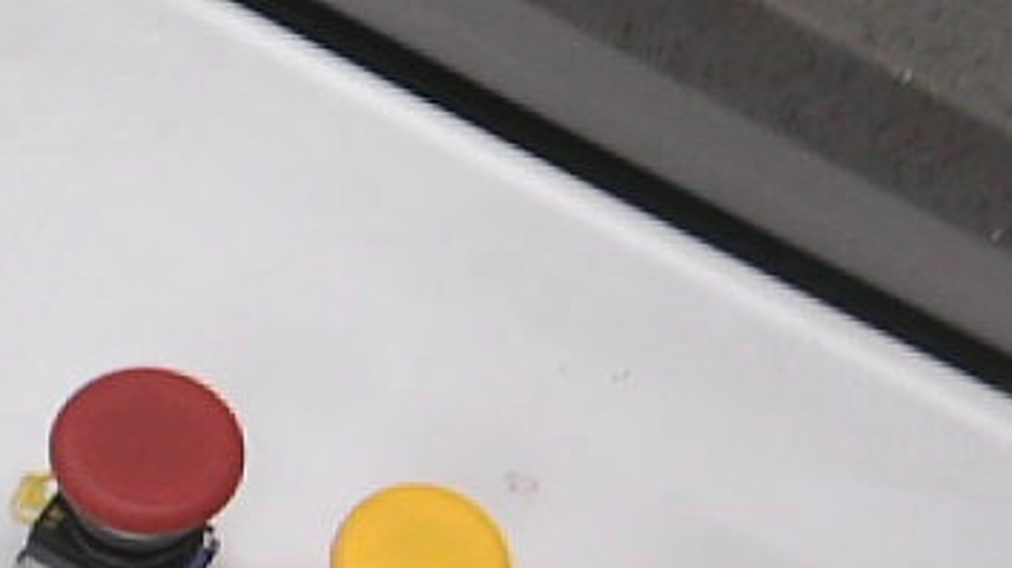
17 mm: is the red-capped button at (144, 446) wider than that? Yes.
